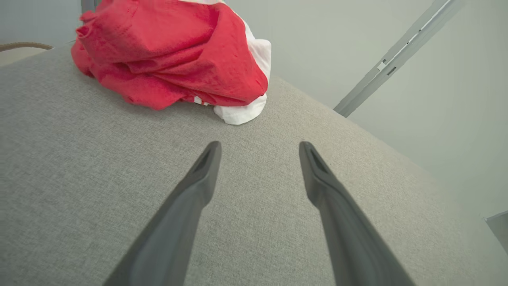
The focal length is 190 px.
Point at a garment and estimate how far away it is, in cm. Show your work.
Location: (174, 56)
Edges: (76, 32), (270, 70)
Size in the image = √((270 - 76)² + (70 - 32)²) = 198 px
Physical size ≈ 18.9 cm
Depth = focal length × physical size / size in the image = 190 × 18.9 / 198 = 18.1 cm
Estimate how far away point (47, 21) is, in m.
0.493
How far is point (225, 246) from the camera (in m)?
0.175
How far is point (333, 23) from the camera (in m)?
0.628
